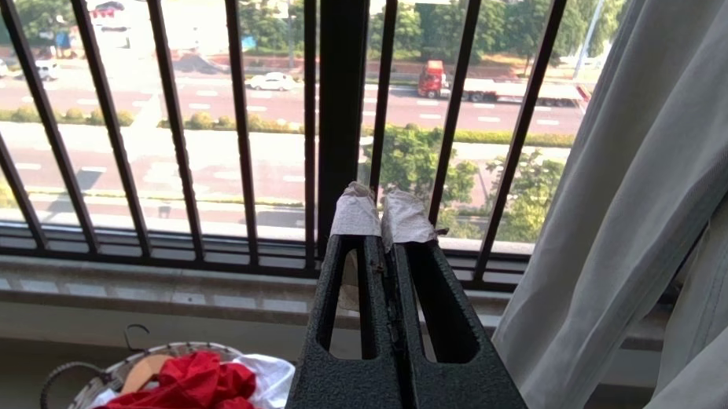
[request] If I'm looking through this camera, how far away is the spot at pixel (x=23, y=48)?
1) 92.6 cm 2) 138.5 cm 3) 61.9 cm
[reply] 1)
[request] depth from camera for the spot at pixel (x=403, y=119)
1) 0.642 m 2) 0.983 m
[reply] 2)
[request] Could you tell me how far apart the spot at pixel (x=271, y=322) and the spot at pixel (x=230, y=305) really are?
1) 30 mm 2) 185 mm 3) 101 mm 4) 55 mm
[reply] 3)
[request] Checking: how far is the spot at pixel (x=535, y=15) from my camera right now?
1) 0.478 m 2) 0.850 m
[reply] 2)
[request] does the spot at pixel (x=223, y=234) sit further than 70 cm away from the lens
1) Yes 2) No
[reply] 1)
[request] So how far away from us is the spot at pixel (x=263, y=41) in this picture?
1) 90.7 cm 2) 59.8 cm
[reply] 1)
